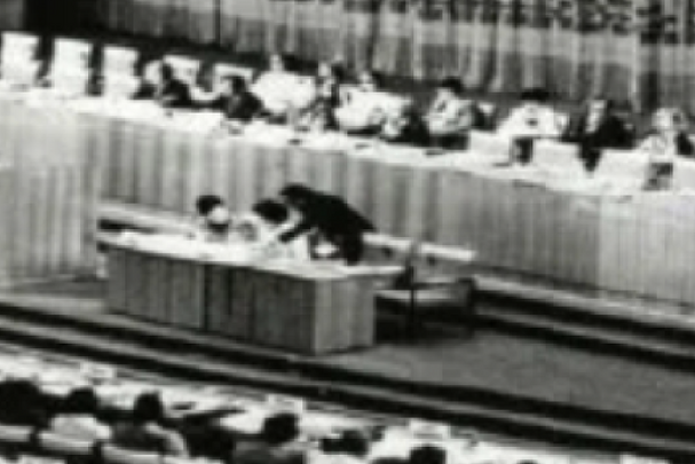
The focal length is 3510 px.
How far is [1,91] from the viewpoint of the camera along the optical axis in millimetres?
23370

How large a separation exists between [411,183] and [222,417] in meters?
4.51

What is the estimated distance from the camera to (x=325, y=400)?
1871cm

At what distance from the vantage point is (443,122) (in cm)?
2242

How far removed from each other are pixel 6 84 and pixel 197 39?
603 cm

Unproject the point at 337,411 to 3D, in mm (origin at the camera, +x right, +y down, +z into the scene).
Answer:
(-54, 934, 18288)

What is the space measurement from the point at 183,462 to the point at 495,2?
12228 mm

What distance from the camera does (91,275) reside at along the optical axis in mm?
21331

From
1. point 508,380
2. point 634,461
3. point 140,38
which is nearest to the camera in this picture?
point 634,461

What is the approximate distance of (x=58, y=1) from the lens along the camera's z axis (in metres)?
30.8

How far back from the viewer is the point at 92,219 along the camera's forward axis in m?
21.3

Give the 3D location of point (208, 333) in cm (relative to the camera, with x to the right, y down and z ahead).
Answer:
(-78, 57, 1977)

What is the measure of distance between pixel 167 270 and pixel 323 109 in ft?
9.01

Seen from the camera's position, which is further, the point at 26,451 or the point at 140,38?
the point at 140,38

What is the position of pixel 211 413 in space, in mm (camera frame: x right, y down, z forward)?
(-646, 858, 16667)

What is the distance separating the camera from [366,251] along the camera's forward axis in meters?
20.6

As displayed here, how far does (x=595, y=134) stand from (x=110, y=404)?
558 centimetres

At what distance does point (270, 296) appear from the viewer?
19409 millimetres

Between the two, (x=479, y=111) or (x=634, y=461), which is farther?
(x=479, y=111)

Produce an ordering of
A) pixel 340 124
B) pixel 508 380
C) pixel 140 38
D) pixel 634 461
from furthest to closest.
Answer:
1. pixel 140 38
2. pixel 340 124
3. pixel 508 380
4. pixel 634 461

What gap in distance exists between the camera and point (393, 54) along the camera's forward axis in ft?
91.8

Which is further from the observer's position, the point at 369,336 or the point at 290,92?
the point at 290,92

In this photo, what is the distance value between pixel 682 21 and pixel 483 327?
669 cm
